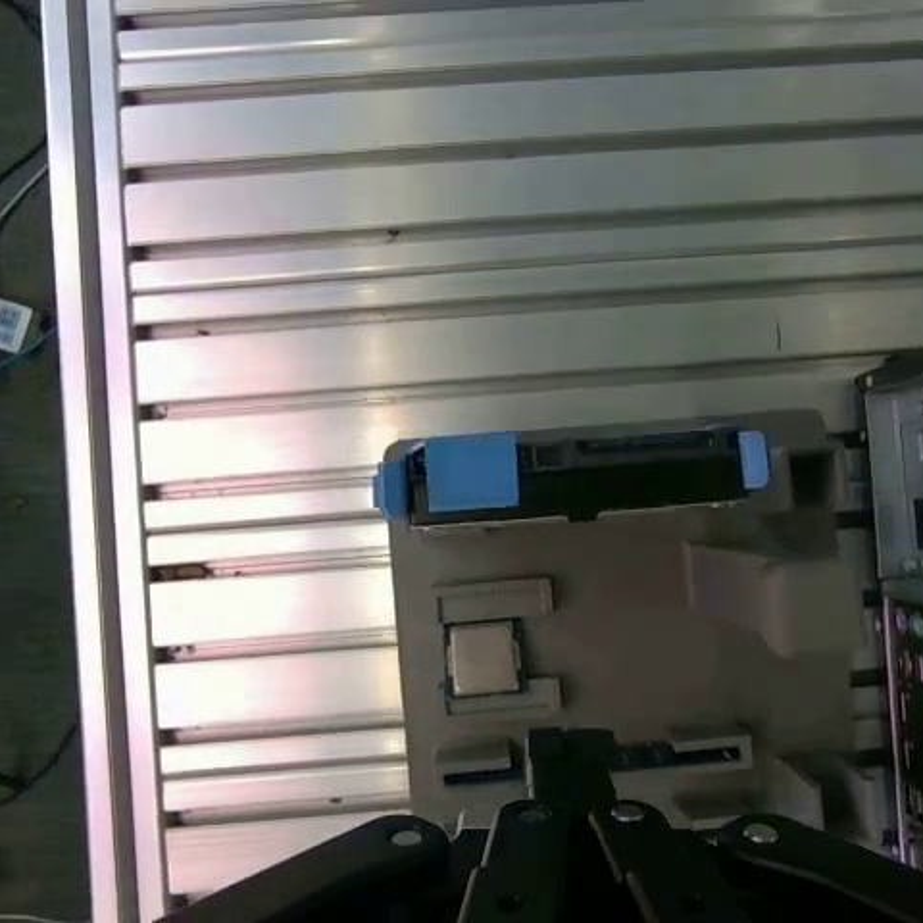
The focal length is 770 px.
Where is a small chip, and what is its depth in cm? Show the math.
Position in the image: (485, 660)
Opposite edges: (480, 623), (487, 694)
Size in the image = √((487 − 480)² + (694 − 623)²) = 71 px
True size ≈ 3.3 cm
Depth = focal length × true size ÷ size in the image = 770 × 3.3 ÷ 71 = 35.8 cm
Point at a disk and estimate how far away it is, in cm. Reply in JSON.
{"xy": [570, 472], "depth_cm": 22.3}
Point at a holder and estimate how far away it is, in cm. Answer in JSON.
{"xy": [637, 616], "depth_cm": 37.0}
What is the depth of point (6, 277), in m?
1.21
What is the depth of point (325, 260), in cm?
38.2
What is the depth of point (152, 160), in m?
0.38
